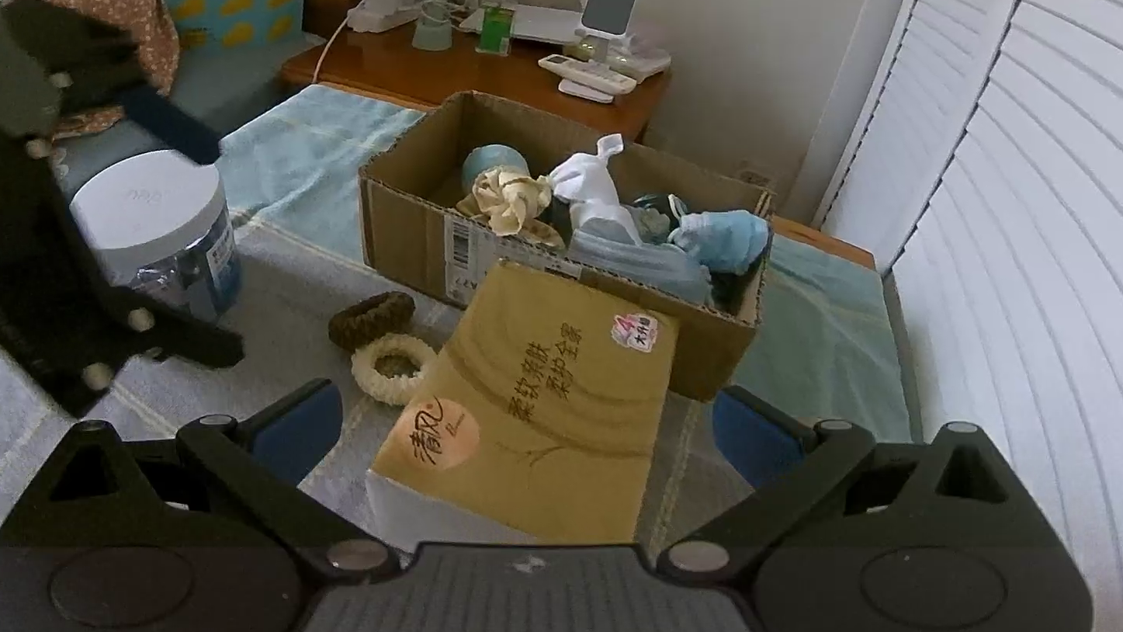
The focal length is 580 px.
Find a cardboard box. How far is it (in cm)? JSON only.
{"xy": [530, 431], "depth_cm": 20.4}
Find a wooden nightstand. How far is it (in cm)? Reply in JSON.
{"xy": [383, 66], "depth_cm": 73.8}
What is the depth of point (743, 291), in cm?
31.2
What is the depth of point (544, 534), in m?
0.17
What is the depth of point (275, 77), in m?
0.74
